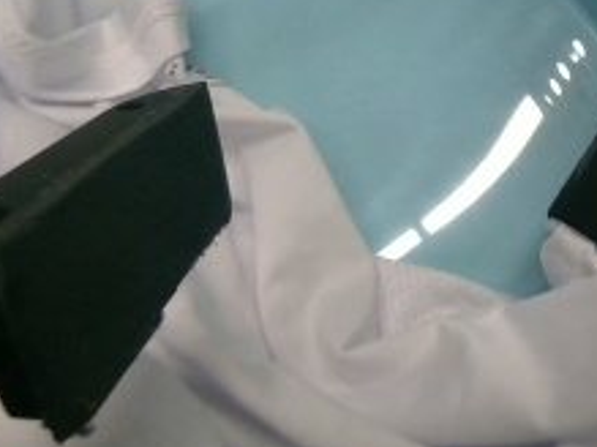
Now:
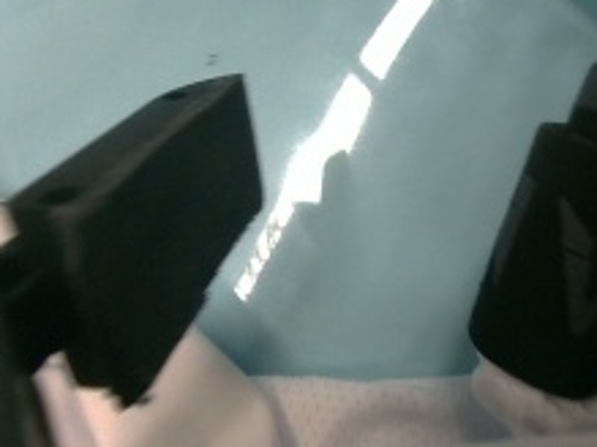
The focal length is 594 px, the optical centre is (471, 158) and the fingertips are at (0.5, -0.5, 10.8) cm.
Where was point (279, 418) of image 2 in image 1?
[378, 281]
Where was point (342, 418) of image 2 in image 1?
[423, 292]
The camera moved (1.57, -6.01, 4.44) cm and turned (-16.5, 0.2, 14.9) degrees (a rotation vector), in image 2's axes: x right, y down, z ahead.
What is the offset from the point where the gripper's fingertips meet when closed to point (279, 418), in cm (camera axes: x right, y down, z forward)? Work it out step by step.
In image 1: (378, 281)
Lens distortion: small
With the camera's turn undone = (378, 281) rotated by (16.5, -0.2, -14.9) degrees = (390, 130)
Parallax in y = 130 - 418 = -288 px
Pixels from centre = 130 - 158 = -28 px
Depth = (focal length * move down - pixels from centre * move ahead) / parallax = (594 * (-6.01) - (-28) * 4.44) / (-288) = (-3569.94 - (-124.32)) / (-288) = -3445.62 / (-288) = 12.0 cm
Right of the camera = (x - centre x) * depth / focal length = (279 - 471) * 12.0 / 594 = -3.9 cm
Down from the camera = (y - centre y) * depth / focal length = (418 - 158) * 12.0 / 594 = 5.3 cm
From the fingertips = (right, down, depth) - fingertips = (-3.9, 5.3, 12.0) - (0.5, -0.5, 10.8) = (-4.4, 5.8, 1.2) cm
Between the fingers? no
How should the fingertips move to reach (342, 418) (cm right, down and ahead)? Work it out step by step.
In image 1: (423, 292)
Lens distortion: small
With the camera's turn undone = (423, 292) rotated by (16.5, -0.2, -14.9) degrees = (435, 128)
Parallax in y = 128 - 418 = -290 px
Pixels from centre = 128 - 158 = -30 px
Depth = (focal length * move down - pixels from centre * move ahead) / parallax = (594 * (-6.01) - (-30) * 4.44) / (-290) = (-3569.94 - (-133.2)) / (-290) = -3436.74 / (-290) = 11.9 cm
Right of the camera = (x - centre x) * depth / focal length = (342 - 471) * 11.9 / 594 = -2.6 cm
Down from the camera = (y - centre y) * depth / focal length = (418 - 158) * 11.9 / 594 = 5.2 cm
From the fingertips = (right, down, depth) - fingertips = (-2.6, 5.2, 11.9) - (0.5, -0.5, 10.8) = (-3.1, 5.7, 1.1) cm
Between the fingers? no
